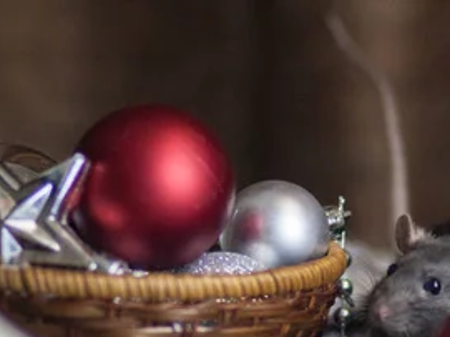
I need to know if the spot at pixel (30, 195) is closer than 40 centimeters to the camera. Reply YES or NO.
NO.

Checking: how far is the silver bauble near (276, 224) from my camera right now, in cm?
76

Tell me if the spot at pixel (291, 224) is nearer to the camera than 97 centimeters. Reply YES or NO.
YES.

